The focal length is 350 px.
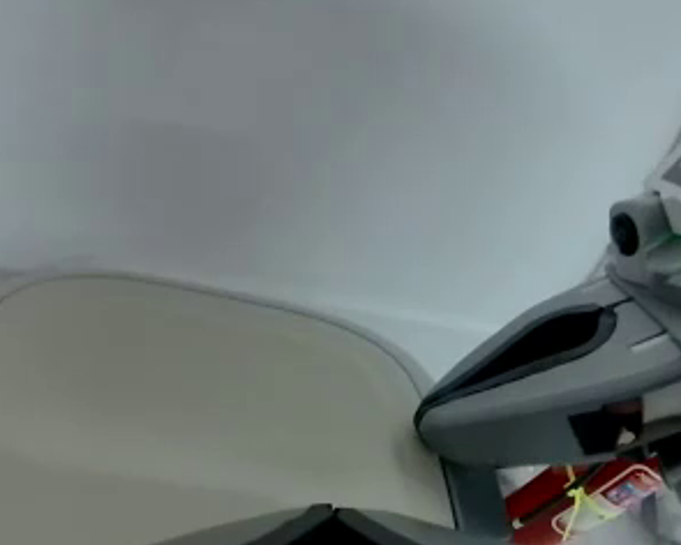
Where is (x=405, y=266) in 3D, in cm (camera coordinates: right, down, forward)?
(5.9, -0.6, 32.1)

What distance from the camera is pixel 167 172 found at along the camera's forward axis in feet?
0.792

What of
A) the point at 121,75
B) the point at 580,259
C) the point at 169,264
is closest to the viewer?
the point at 121,75

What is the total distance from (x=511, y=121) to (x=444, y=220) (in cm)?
9.9

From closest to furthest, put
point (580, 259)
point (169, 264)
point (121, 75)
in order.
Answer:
1. point (121, 75)
2. point (169, 264)
3. point (580, 259)

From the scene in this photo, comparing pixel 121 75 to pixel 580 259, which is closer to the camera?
pixel 121 75

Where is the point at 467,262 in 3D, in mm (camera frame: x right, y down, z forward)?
(122, -12, 329)

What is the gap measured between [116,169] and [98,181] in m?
0.018

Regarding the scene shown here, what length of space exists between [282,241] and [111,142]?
15.0 cm

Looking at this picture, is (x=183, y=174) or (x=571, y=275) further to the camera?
(x=571, y=275)

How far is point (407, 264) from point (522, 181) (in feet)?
0.421

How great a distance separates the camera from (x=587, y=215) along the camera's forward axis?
0.323 meters

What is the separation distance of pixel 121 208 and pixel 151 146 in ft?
0.180

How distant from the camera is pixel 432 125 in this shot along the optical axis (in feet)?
0.856

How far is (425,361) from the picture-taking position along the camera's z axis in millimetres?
392

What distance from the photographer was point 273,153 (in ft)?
0.829

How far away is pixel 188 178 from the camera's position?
248 millimetres

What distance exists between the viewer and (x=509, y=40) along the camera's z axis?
0.234m

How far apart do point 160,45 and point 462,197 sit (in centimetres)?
25.3

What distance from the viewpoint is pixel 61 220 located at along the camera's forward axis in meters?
0.235

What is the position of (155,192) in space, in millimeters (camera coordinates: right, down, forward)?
(-138, -64, 247)

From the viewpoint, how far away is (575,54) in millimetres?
243

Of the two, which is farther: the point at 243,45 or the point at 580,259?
the point at 580,259
